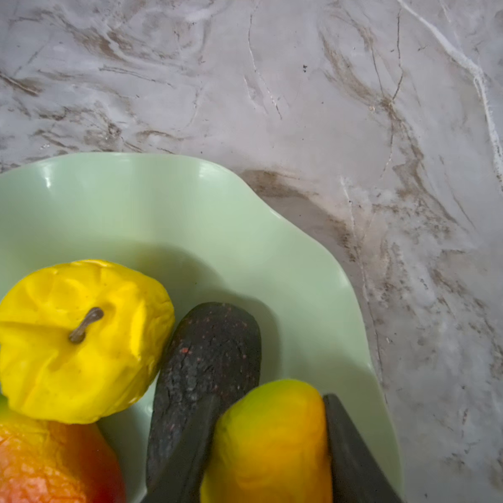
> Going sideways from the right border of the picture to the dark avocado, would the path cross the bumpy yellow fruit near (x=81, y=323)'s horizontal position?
No
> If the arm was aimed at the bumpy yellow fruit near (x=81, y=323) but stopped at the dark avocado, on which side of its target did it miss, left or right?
Right
